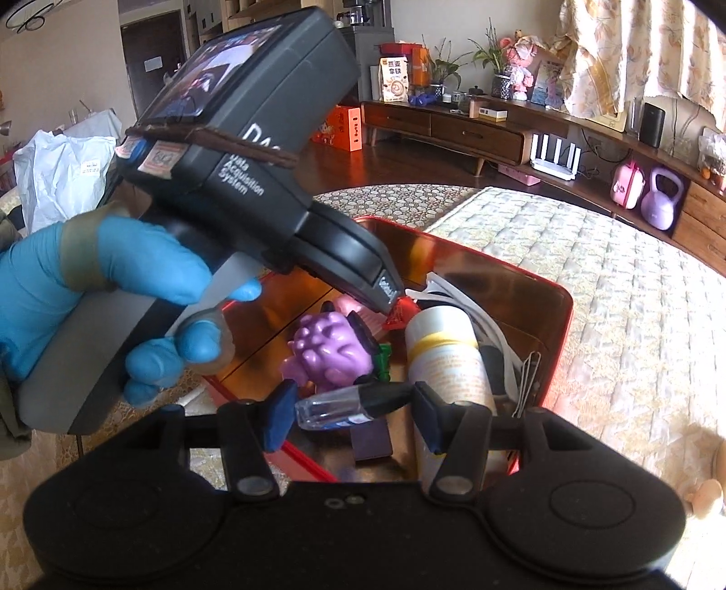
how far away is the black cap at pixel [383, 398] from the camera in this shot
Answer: The camera is 129 mm from the black cap at pixel [383, 398].
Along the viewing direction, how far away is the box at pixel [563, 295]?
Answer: The box at pixel [563, 295] sits about 193 mm away.
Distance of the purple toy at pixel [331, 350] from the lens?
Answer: Maybe 184 mm.
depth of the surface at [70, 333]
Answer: The surface at [70, 333] sits about 90 mm away.
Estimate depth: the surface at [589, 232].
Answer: Roughly 361 mm.
